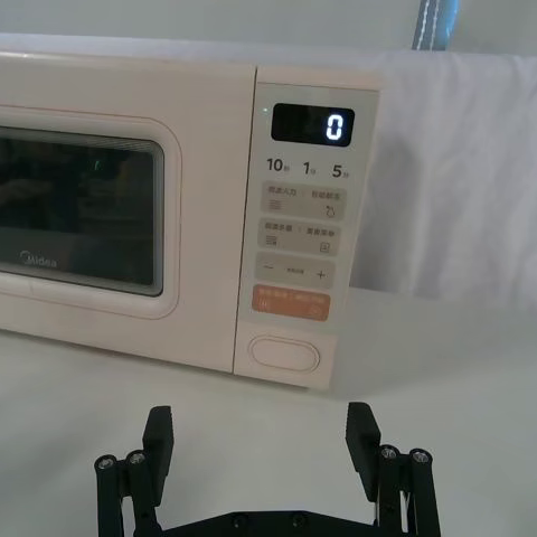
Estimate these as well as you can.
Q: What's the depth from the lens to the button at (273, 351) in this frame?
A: 35.4 centimeters from the camera.
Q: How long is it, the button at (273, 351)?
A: Estimated 5.7 centimeters.
